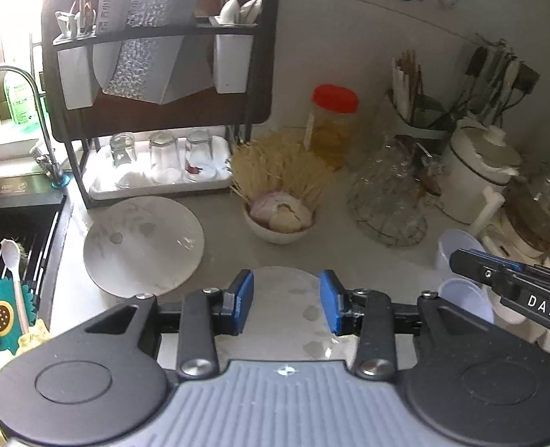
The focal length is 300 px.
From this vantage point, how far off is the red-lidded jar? about 55.3 centimeters
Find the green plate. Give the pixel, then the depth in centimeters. I can't find the green plate in this picture.
